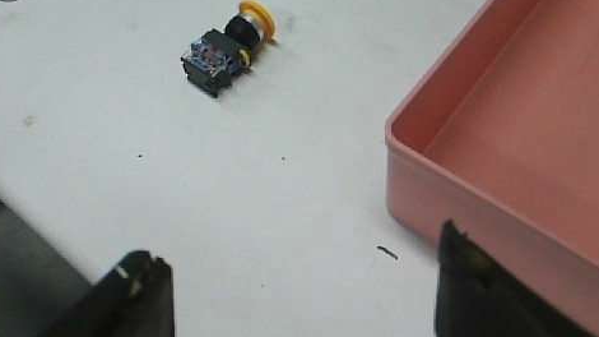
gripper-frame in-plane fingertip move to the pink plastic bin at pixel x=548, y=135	right by 19 cm / down by 10 cm
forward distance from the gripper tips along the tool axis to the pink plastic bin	33 cm
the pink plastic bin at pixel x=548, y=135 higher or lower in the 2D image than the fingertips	higher
